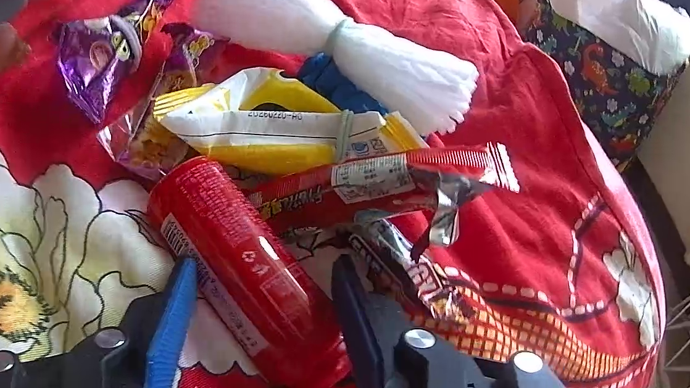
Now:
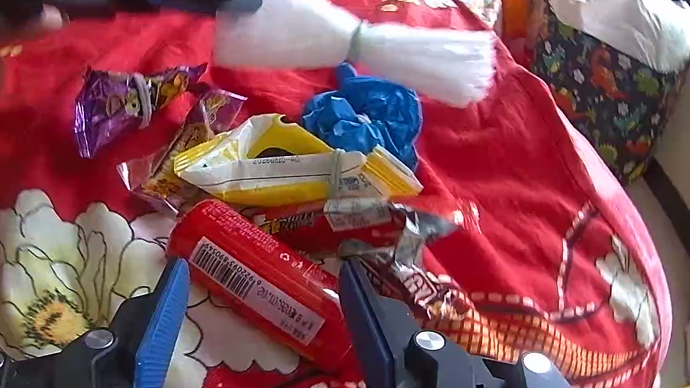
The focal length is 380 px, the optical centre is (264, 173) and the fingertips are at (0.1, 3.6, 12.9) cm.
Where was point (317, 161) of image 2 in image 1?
[322, 122]
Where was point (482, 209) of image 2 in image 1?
[493, 192]
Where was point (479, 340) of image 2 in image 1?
[494, 335]
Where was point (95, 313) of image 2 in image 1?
[51, 297]
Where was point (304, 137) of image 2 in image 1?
[306, 95]
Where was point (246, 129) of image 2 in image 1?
[239, 81]
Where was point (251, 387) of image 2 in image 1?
out of view
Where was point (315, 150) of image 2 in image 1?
[319, 109]
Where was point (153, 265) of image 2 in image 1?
[126, 246]
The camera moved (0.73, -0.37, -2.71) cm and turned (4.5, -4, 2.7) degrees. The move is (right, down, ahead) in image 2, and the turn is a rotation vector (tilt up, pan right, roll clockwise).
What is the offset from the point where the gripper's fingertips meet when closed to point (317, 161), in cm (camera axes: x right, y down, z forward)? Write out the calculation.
Match in image 1: (322, 122)
Lens distortion: small
With the camera's turn undone = (322, 122) rotated by (-4.5, 4, -2.7) degrees = (347, 148)
Parallax in x = 347 - 317 = 30 px
Pixels from centre = 347 - 264 = 83 px
Depth = (focal length × move right - pixels from centre × move ahead) / parallax = (380 × 0.73 - 83 × (-2.71)) / 30 = (277.4 - (-224.93)) / 30 = 502.33 / 30 = 16.7 cm
Right of the camera = (x - centre x) × depth / focal length = (317 - 264) × 16.7 / 380 = 2.3 cm
Down from the camera = (y - centre y) × depth / focal length = (161 - 173) × 16.7 / 380 = -0.5 cm
From the fingertips = (right, down, depth) - fingertips = (2.3, -0.5, 16.7) - (0.1, 3.6, 12.9) = (2.2, -4.1, 3.8) cm
Is that point where the fingertips would close? no
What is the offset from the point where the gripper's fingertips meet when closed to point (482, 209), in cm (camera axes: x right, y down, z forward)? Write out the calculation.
Match in image 1: (493, 192)
Lens distortion: large, but it mostly cancels out here
With the camera's turn undone = (493, 192) rotated by (-4.5, 4, -2.7) degrees = (534, 212)
Parallax in x = 534 - 482 = 52 px
Pixels from centre = 534 - 264 = 270 px
Depth = (focal length × move right - pixels from centre × move ahead) / parallax = (380 × 0.73 - 270 × (-2.71)) / 52 = (277.4 - (-731.7)) / 52 = 1009.1 / 52 = 19.4 cm
Right of the camera ≈ 12.7 cm
Down from the camera ≈ 2.1 cm
From the fingertips = (right, down, depth) - fingertips = (12.7, 2.1, 19.4) - (0.1, 3.6, 12.9) = (12.6, -1.5, 6.5) cm
Is that point where the fingertips would close? no
